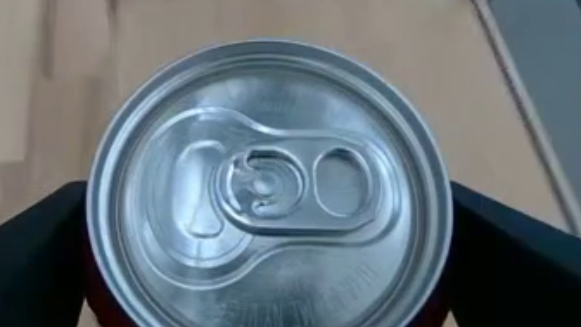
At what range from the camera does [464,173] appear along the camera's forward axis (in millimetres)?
266

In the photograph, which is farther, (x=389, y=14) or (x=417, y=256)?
(x=389, y=14)

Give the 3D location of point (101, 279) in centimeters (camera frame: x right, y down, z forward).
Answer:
(-2.7, 1.7, 7.9)

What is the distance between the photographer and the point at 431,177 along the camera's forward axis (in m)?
0.091

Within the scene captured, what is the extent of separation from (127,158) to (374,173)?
39mm

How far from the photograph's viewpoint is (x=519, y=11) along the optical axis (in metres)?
1.585

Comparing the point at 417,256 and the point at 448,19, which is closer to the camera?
the point at 417,256

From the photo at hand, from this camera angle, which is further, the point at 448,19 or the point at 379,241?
the point at 448,19

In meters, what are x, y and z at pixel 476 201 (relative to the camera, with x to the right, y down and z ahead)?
(0.031, 0.006, 0.101)

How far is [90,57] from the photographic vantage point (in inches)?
12.20

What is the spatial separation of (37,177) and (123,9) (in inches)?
3.82

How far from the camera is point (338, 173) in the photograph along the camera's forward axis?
9.0 cm

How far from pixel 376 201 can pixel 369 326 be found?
0.059 feet

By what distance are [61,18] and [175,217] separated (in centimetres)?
28.1

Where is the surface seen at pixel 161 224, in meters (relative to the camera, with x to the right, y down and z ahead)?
(-0.019, 0.009, 0.082)

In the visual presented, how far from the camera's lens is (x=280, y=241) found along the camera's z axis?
0.277ft

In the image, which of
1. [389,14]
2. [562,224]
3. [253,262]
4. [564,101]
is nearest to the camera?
[253,262]

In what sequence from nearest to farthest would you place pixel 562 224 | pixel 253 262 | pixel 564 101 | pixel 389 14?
pixel 253 262
pixel 562 224
pixel 389 14
pixel 564 101

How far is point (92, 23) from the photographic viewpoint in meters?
0.320

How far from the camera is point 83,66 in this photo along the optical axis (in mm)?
307

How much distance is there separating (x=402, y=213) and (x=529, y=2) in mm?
1707

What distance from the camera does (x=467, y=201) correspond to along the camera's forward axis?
0.101 meters

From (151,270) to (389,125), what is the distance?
44 millimetres
